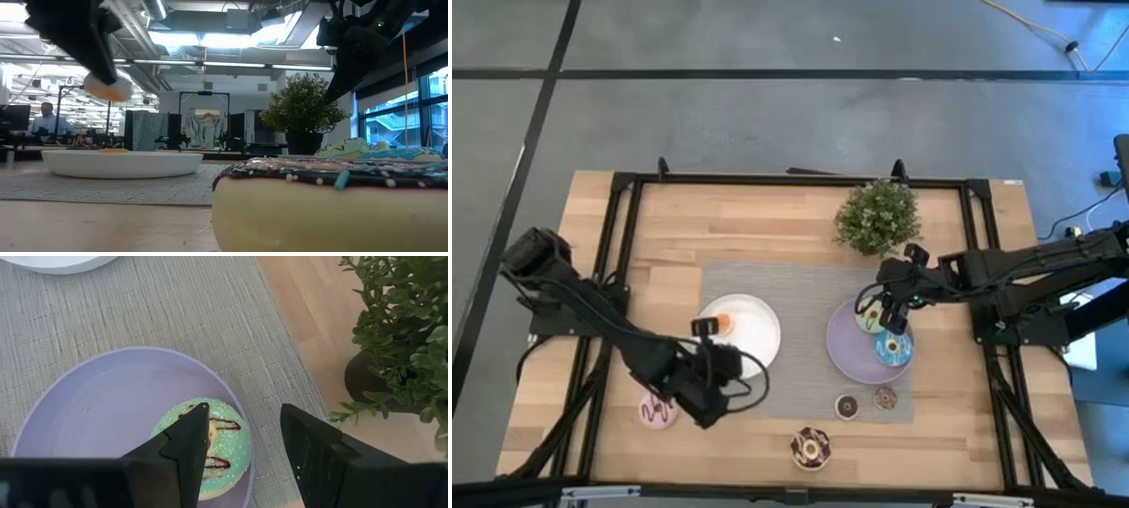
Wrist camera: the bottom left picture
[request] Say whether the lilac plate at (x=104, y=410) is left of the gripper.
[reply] yep
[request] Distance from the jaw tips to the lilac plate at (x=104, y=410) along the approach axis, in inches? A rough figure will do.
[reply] 4
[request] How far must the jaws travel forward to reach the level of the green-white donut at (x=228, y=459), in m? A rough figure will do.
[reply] 0.04
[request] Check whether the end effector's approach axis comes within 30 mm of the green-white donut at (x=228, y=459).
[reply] nope
